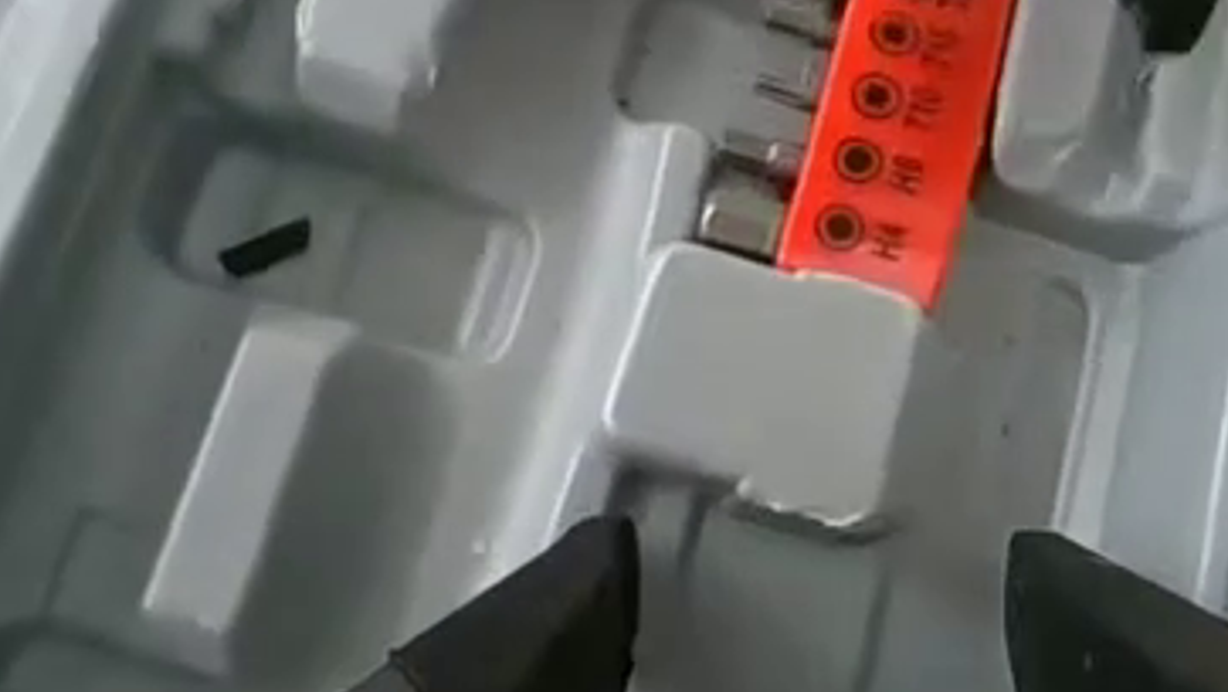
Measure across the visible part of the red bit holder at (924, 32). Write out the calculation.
Physical size ≈ 1.7 cm
Edge pixels: (828, 65), (989, 109)
Size in pixels = √((989 - 828)² + (109 - 65)²) = 167 px
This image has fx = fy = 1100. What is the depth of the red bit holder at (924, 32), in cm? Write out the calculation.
Distance from the camera = focal length × physical size / size in pixels = 1100 × 1.7 / 167 = 11.2 cm
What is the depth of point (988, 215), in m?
0.117
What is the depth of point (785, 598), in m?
0.109
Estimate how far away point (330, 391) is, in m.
0.107
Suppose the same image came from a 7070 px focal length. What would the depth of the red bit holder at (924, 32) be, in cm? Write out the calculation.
Distance from the camera = focal length × physical size / size in pixels = 7070 × 1.7 / 167 = 72.0 cm
